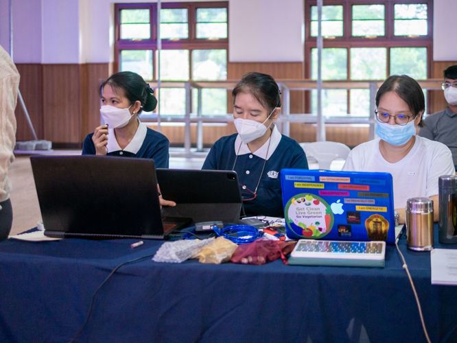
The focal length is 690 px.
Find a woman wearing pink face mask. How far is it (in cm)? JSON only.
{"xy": [127, 121], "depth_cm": 272.9}
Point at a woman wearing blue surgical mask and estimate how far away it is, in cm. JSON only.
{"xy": [403, 145], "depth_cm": 235.1}
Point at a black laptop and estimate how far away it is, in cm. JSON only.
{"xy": [100, 198], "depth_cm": 186.3}
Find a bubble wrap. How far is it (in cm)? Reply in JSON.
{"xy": [179, 250], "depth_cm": 172.1}
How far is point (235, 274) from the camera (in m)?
1.67
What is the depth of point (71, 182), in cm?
187.0
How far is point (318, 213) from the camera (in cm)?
181.8
